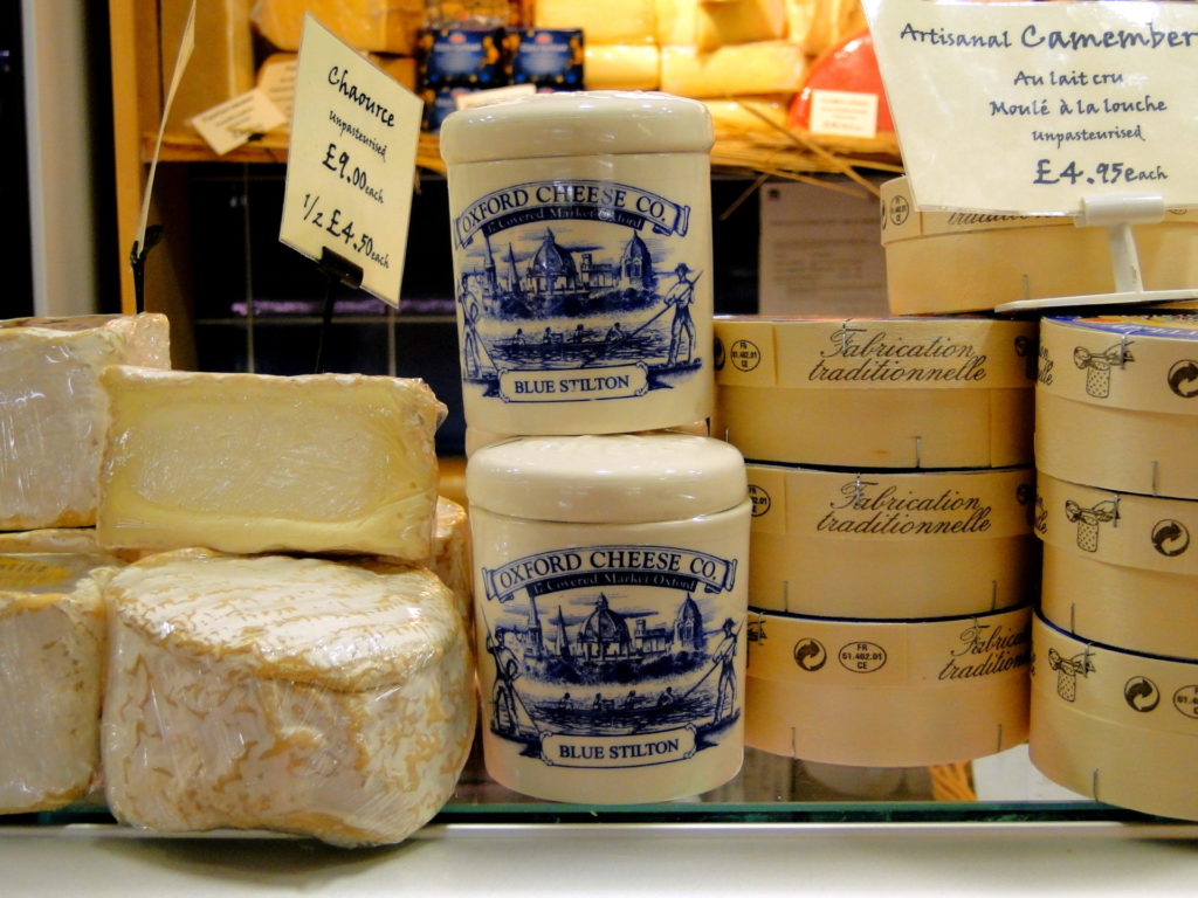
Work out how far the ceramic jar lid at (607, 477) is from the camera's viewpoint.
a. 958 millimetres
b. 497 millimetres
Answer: b
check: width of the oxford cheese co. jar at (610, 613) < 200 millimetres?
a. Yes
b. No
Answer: a
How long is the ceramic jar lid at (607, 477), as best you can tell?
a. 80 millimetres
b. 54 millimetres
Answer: a
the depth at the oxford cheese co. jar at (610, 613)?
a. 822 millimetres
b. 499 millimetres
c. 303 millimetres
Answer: b
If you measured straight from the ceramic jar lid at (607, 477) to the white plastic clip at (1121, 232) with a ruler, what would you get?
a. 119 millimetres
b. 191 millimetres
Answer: b
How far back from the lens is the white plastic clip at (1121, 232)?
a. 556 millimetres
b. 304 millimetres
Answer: a
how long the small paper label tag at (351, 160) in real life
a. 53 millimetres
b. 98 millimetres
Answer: b
